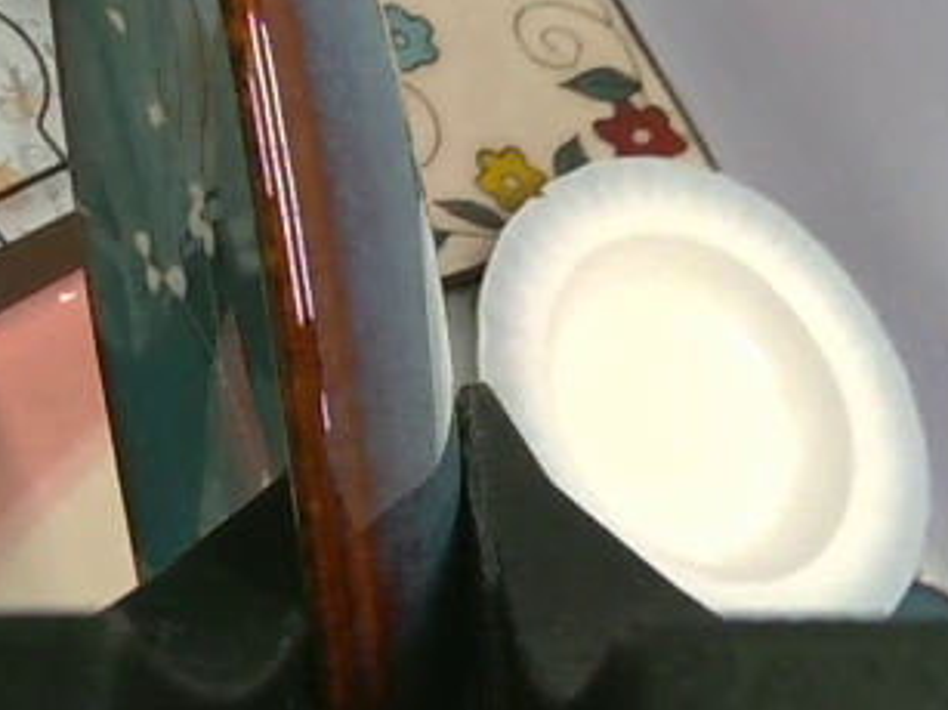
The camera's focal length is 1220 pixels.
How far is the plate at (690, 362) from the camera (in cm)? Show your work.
Actual size ≈ 20.9 cm
Edges: (528, 203), (910, 585)
Size in the image = sqrt((910 - 528)^2 + (585 - 203)^2) = 540 px
Depth = focal length * actual size / size in the image = 1220 * 20.9 / 540 = 47.2 cm
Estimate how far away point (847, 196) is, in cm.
56.2
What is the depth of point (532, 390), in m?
0.44
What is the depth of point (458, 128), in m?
0.52
